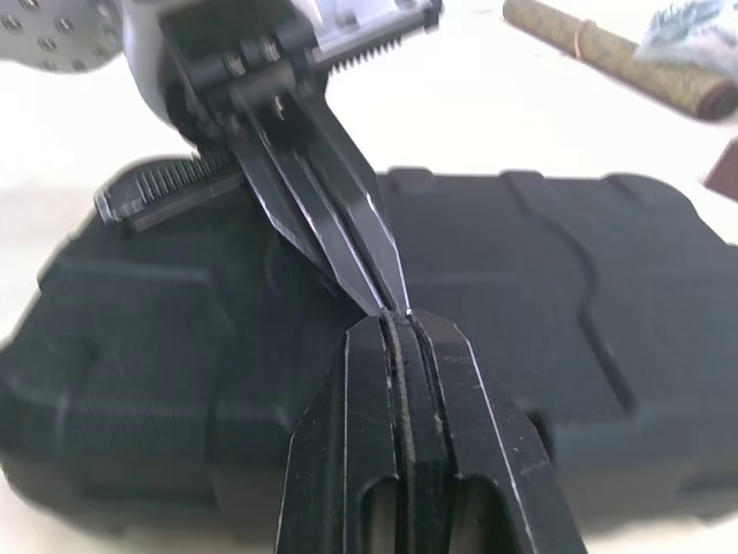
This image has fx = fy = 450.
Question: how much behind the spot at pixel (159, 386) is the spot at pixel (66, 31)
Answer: around 6.9cm

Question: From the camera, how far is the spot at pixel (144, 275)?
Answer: around 13.2cm

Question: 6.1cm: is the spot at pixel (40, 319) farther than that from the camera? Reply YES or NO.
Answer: YES

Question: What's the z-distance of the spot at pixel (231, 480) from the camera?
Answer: around 10.0cm

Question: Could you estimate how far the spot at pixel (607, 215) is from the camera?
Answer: around 17.3cm

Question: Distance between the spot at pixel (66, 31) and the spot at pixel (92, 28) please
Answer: around 1.0cm

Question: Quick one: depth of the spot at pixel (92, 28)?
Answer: around 17.6cm

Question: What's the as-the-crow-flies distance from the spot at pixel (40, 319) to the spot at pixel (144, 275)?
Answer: around 2.7cm

